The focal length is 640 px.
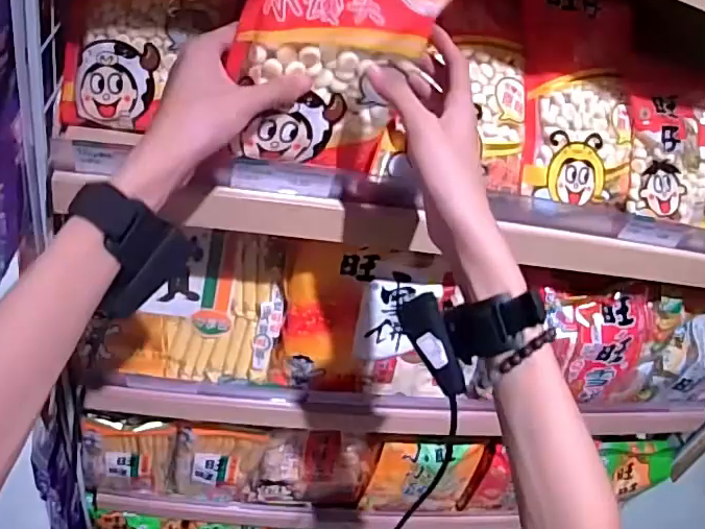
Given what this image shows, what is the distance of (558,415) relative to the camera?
1.236 feet

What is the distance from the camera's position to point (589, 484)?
36.7 cm

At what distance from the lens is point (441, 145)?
1.286 ft

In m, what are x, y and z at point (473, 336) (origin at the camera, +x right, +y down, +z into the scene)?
(0.079, 0.045, 0.406)

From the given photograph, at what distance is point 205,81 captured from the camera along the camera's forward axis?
1.259 ft

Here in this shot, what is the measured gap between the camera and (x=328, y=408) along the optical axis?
0.732 metres

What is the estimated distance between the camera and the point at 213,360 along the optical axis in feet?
2.247

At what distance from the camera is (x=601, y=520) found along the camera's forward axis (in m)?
0.358

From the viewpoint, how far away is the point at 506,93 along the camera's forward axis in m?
0.532

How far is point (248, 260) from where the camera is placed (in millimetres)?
654
